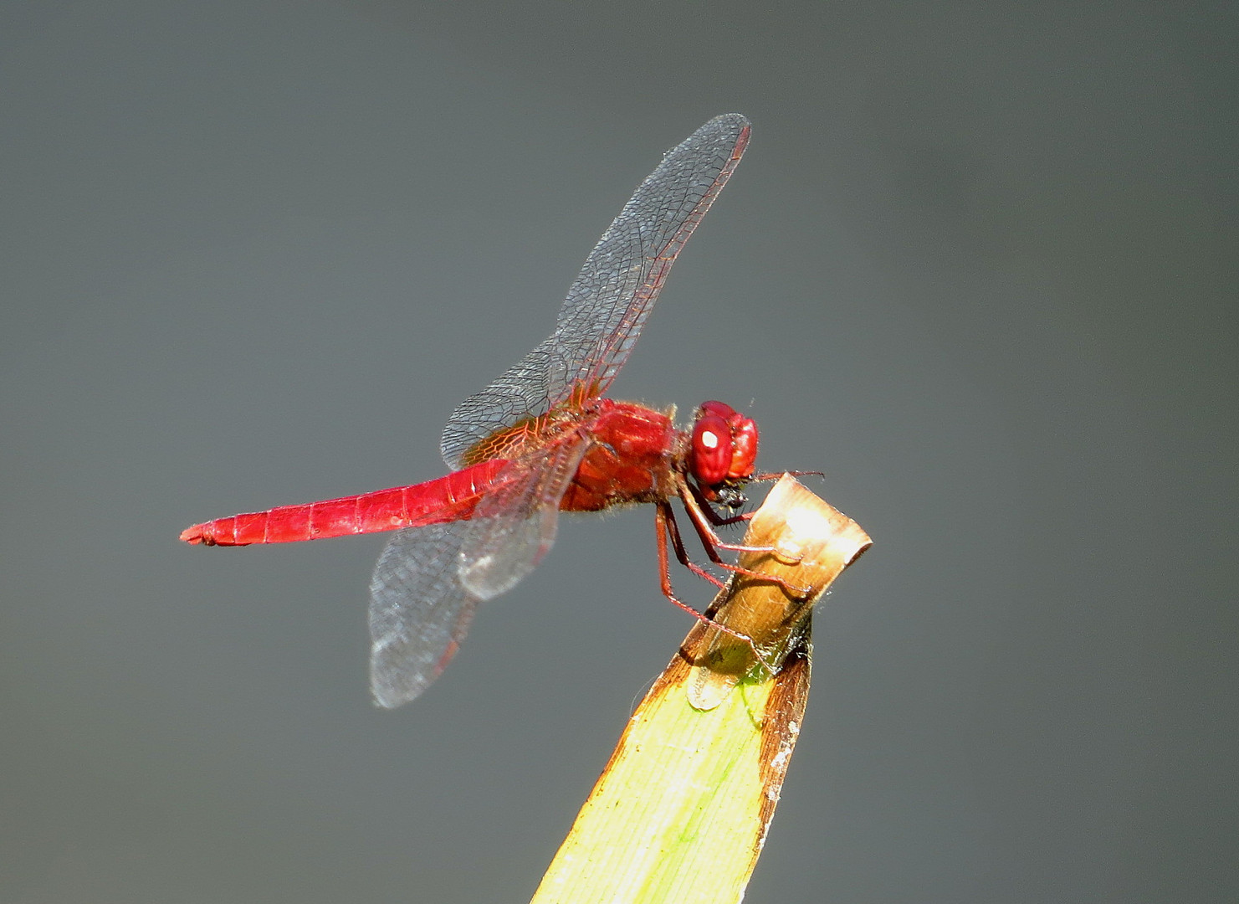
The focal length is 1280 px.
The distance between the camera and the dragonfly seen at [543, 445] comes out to 7.5 cm.
